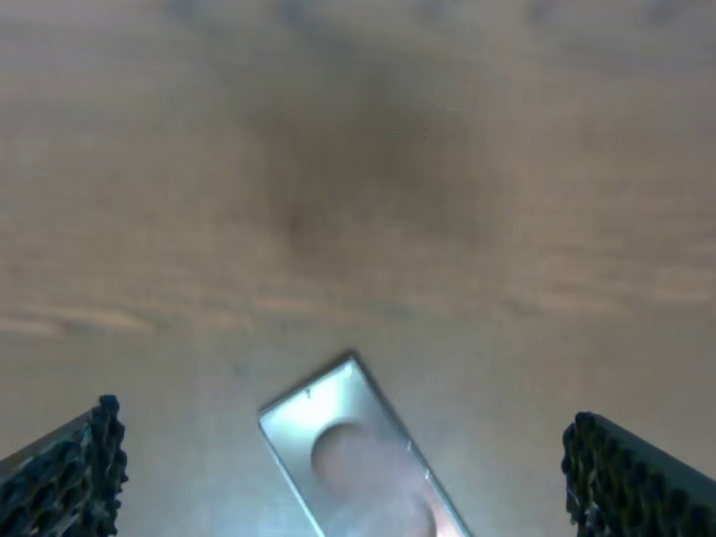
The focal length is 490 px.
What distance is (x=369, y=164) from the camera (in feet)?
1.18

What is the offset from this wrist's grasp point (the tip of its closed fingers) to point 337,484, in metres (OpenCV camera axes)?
(-0.012, 0.105, 0.215)

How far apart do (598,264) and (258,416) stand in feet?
0.88

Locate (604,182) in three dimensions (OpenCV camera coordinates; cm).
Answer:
(19.0, -6.6, 37.1)

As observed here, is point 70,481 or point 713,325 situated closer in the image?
point 70,481

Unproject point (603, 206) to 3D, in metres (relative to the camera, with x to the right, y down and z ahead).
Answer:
(0.186, -0.047, 0.367)

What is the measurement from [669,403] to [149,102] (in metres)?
0.43

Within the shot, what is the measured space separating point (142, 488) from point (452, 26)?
0.41m

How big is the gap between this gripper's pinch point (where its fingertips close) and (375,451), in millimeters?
235

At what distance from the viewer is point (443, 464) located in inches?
12.72

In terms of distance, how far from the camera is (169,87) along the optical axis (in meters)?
0.36

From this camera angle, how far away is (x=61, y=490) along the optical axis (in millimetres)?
74

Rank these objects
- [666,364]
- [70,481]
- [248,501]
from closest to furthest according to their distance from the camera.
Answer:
[70,481], [248,501], [666,364]

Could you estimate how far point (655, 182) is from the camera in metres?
0.37

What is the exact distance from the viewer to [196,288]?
0.33 meters

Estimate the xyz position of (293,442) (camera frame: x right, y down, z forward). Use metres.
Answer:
(-0.042, 0.112, 0.311)

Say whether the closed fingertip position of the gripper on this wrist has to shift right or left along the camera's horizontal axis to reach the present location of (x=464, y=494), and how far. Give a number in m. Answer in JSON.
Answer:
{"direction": "right", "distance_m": 0.072}

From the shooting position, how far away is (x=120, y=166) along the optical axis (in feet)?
1.14

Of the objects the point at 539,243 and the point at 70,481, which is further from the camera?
the point at 539,243

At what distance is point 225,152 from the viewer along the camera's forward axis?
35.4 cm

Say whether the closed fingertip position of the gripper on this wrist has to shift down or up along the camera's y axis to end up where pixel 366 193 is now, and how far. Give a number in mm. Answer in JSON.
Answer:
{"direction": "up", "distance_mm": 89}

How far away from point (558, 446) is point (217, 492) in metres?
0.23

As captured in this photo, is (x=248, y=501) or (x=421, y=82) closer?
(x=248, y=501)

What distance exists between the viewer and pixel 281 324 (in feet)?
1.09

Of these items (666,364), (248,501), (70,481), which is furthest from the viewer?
(666,364)

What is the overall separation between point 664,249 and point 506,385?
163 millimetres

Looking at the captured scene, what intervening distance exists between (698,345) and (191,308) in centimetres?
36.5
